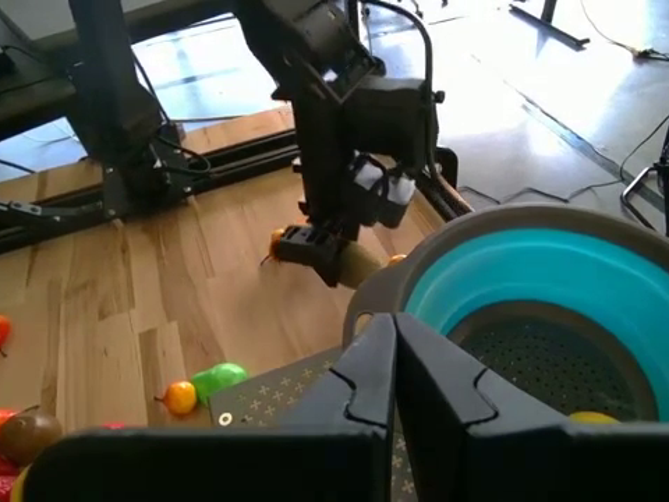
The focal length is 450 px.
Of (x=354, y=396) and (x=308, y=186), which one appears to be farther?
(x=308, y=186)

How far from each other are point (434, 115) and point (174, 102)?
2598 millimetres

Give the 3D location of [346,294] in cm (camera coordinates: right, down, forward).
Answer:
(1.5, 5.2, 54.0)

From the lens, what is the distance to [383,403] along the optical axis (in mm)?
63

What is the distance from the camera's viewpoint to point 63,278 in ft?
1.982

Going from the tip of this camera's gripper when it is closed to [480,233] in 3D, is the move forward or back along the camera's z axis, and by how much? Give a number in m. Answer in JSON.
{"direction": "forward", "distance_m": 0.194}

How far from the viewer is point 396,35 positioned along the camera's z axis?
10.013ft

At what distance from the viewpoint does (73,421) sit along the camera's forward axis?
46.5 centimetres

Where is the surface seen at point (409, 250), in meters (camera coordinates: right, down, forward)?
(0.097, -0.001, 0.578)

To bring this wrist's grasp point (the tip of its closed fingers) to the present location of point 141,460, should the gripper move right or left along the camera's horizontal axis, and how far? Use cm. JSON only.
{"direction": "left", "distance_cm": 3.0}

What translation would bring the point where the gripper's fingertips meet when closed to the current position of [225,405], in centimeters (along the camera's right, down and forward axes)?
(-9.1, 8.8, 20.5)

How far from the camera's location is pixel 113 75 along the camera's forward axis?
52.7cm

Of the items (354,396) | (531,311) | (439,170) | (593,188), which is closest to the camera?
(354,396)

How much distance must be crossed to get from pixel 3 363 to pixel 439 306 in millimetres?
503

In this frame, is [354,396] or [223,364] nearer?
[354,396]

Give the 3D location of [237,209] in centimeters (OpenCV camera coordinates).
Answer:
(-13.9, -6.0, 66.4)

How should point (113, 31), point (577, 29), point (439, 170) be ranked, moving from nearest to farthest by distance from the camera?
point (113, 31) → point (439, 170) → point (577, 29)

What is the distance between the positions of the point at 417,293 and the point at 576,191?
188.3cm

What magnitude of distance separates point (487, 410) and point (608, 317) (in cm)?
29.8

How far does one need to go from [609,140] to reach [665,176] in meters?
0.700

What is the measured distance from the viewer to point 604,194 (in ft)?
6.031

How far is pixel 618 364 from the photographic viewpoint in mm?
293

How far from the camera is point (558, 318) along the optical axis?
321 mm

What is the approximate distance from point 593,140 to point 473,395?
2439 millimetres

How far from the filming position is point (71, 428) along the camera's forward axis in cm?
46.0

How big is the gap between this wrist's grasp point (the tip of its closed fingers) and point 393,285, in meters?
0.160

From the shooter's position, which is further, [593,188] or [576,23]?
[576,23]
